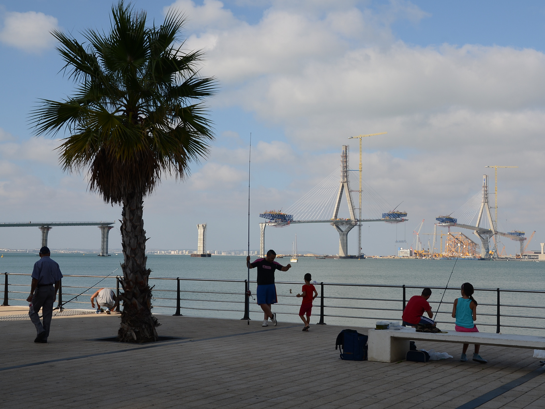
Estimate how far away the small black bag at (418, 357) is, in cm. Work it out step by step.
Opposite edges: (406, 355), (429, 356)
Real size ~ 35.0 cm
Size in the image = sqrt((429 - 406)**2 + (356 - 355)**2) = 23 px
Focal length ~ 560 px
Distance from the camera = focal length * real size / size in the image = 560 * 35.0 / 23 = 852.2 cm
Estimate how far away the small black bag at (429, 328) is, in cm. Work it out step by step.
Opposite edges: (415, 328), (440, 330)
Real size ~ 36.7 cm
Size in the image = sqrt((440 - 415)**2 + (330 - 328)**2) = 25 px
Distance from the camera = focal length * real size / size in the image = 560 * 36.7 / 25 = 822.1 cm
